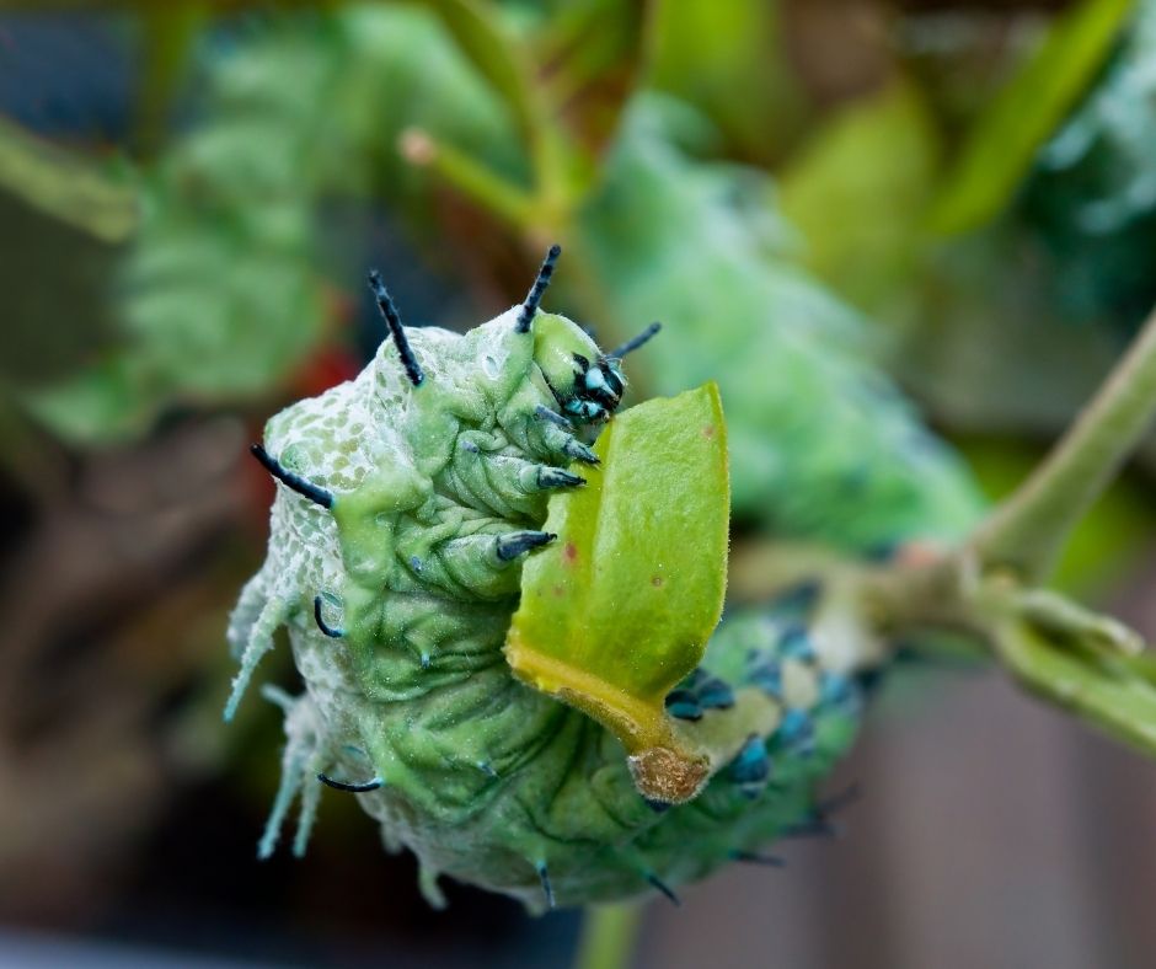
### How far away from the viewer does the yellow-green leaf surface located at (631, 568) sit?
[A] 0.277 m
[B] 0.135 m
[B]

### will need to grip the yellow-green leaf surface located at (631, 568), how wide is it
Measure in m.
0.014 m.

